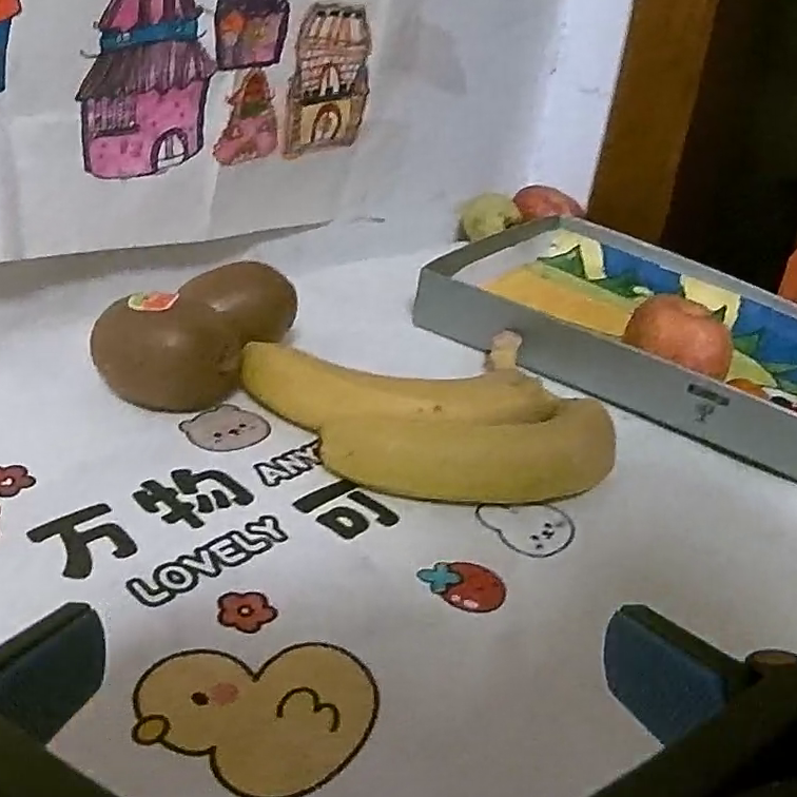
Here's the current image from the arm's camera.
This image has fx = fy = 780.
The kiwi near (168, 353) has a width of 6.5 centimetres.
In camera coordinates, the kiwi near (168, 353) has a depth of 31.5 centimetres.
